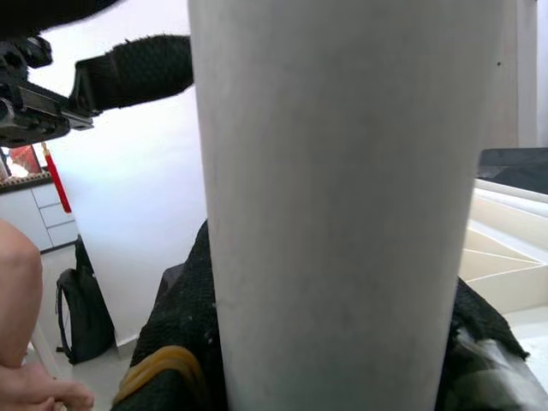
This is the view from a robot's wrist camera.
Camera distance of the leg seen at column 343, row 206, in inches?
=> 1.9
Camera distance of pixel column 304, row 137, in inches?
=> 1.8
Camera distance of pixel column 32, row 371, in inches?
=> 33.0
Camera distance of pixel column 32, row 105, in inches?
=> 5.4
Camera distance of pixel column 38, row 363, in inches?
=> 34.4
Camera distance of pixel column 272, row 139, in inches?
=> 1.9
